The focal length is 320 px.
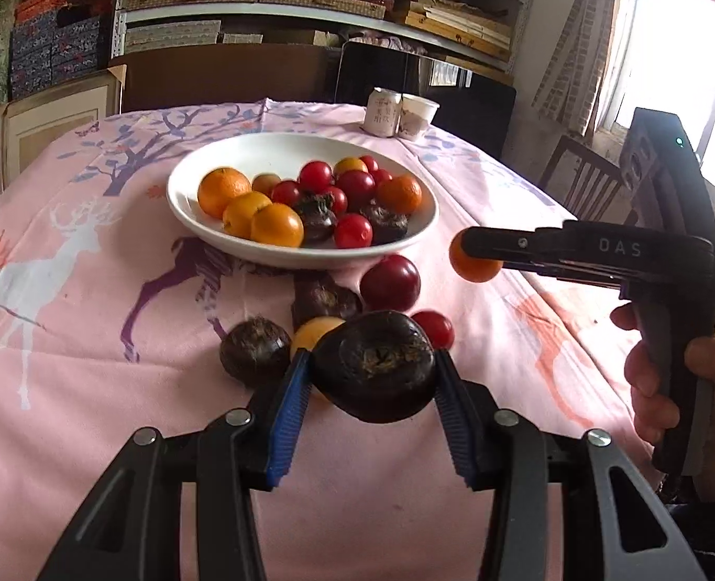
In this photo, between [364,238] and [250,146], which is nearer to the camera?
[364,238]

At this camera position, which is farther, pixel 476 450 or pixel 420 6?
pixel 420 6

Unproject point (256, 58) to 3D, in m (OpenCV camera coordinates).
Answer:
(-0.399, -0.877, 0.953)

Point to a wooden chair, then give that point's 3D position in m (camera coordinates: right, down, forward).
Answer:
(585, 184), at (0.706, -0.323, 0.777)

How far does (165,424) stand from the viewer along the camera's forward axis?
5.19 inches

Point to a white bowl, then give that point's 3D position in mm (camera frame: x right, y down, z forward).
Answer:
[250,153], at (-128, -160, 342)

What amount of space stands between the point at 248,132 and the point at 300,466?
0.505 m

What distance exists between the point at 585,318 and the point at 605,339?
0.099 ft

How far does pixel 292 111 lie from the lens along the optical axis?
59.0 centimetres

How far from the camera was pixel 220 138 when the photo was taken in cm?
43.6

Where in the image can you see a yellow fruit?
(316,331)

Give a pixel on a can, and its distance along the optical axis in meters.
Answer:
(384,113), 0.531 meters

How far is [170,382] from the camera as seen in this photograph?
0.150 metres

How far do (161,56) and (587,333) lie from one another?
143.5 centimetres

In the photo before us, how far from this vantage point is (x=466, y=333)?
217 mm

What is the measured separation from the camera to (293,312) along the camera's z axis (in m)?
0.206

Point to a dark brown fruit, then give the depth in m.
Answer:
(376, 365), 0.108 m

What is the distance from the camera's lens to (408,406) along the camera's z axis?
0.103 metres

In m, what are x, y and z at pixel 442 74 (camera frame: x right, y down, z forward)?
(0.368, -0.958, 1.161)

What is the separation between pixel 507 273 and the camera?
0.287 m

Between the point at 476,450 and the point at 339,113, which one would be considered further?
the point at 339,113

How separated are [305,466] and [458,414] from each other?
8.9 cm

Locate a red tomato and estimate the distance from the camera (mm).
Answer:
(436, 328), 186 mm
